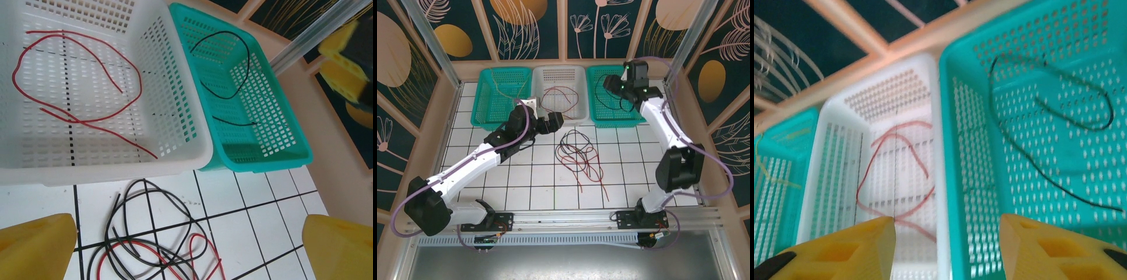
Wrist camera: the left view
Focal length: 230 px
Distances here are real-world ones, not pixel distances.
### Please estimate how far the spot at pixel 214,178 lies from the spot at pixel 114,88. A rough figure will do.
~245 millimetres

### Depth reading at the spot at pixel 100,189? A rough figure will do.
~316 millimetres

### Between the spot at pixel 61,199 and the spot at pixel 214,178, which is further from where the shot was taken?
The spot at pixel 214,178

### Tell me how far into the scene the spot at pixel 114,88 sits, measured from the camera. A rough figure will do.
~400 millimetres

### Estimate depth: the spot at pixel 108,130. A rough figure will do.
~358 millimetres

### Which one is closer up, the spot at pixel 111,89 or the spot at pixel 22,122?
The spot at pixel 22,122

